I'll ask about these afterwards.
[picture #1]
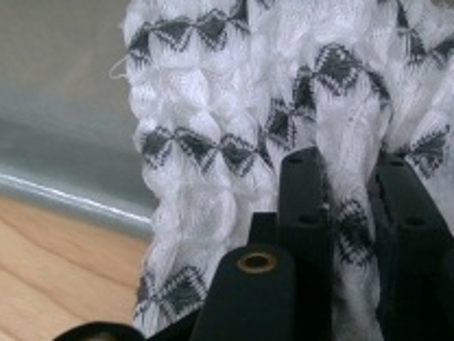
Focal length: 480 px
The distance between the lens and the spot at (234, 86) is 10.3 centimeters.
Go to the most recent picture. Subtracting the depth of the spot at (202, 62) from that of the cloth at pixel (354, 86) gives -2.1 centimeters.
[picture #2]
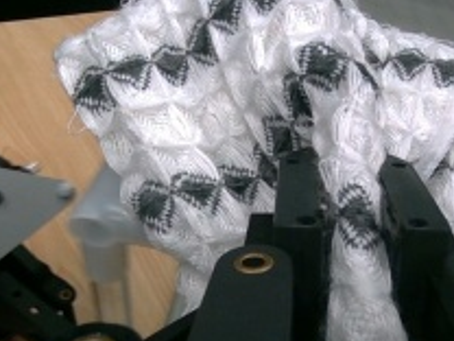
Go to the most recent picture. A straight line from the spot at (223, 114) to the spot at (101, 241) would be 4.1 centimeters long.
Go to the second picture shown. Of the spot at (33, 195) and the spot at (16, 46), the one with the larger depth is the spot at (16, 46).
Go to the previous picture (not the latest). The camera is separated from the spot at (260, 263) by 7.1 centimeters.
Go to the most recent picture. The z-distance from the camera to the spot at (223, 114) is 10.0 centimeters.
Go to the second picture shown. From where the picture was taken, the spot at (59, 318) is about 22.6 centimeters away.
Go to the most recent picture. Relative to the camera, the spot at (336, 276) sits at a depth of 7.8 centimeters.
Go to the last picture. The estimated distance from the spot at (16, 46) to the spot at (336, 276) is 49.7 centimeters.
